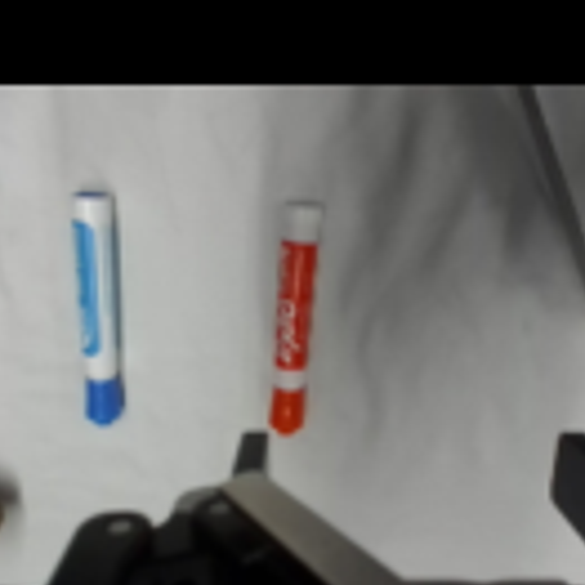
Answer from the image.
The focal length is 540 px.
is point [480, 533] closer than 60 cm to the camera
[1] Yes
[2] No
[1]
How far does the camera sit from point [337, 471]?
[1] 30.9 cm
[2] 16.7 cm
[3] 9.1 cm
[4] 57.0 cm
[1]
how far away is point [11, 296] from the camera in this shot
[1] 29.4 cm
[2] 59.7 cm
[1]
